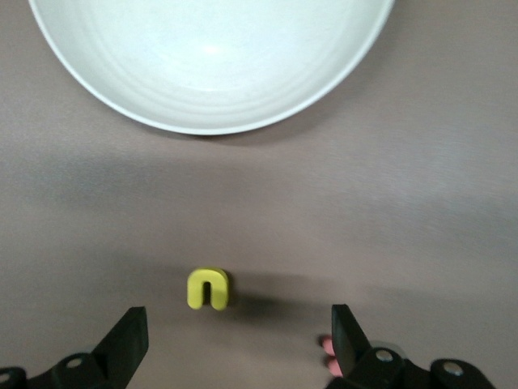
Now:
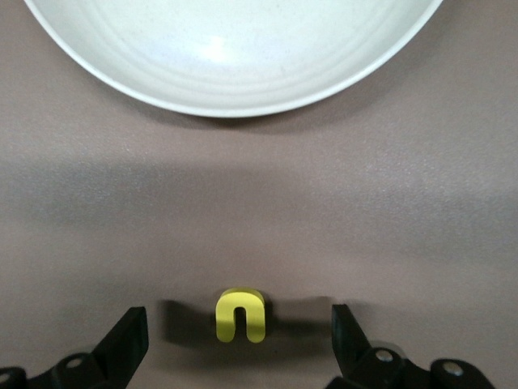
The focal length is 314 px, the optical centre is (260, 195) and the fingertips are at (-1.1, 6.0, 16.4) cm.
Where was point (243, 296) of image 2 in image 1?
[209, 273]
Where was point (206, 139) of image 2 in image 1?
[185, 148]
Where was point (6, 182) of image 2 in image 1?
[23, 175]
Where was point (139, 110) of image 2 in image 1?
[132, 122]
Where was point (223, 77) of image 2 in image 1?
[200, 99]
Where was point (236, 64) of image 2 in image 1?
[211, 89]
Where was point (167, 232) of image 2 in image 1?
[152, 220]
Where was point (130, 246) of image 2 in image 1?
[122, 231]
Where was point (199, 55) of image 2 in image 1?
[181, 81]
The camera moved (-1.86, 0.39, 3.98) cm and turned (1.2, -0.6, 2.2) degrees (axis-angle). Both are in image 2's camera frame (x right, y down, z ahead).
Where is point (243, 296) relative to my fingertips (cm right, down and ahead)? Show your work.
Same point in image 1: (209, 273)
Lens distortion: small
Corrected for the turn = (209, 273) rotated by (-1.2, 0.6, -2.2) degrees = (215, 282)
Shift in x = 215 - 243 = -28 px
Pixels from centre = 215 - 260 = -45 px
Depth = (focal length * move right - pixels from centre * move ahead) / shift = (314 * (-1.86) - (-45) * 3.98) / (-28) = (-584.04 - (-179.1)) / (-28) = -404.94 / (-28) = 14.5 cm
Right of the camera = (x - centre x) * depth / focal length = (243 - 260) * 14.5 / 314 = -0.8 cm
Down from the camera = (y - centre y) * depth / focal length = (296 - 195) * 14.5 / 314 = 4.7 cm
Offset = (right, down, depth) - fingertips = (-0.8, 4.7, 14.5) - (-1.1, 6.0, 16.4) = (0.3, -1.3, -1.9) cm
Would the fingertips close on that exact spot? maybe
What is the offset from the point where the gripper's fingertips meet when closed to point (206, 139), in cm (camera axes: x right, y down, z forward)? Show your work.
Same point in image 1: (185, 148)
Lens distortion: small, but the parallax is too slight for a reliable depth
Estimated depth: about 15.6 cm
Right of the camera = (x - centre x) * depth / focal length = (206 - 260) * 15.6 / 314 = -2.7 cm
Down from the camera = (y - centre y) * depth / focal length = (139 - 195) * 15.6 / 314 = -2.8 cm
Offset = (right, down, depth) - fingertips = (-2.7, -2.8, 15.6) - (-1.1, 6.0, 16.4) = (-1.6, -8.8, -0.8) cm
Would the fingertips close on that exact spot? no
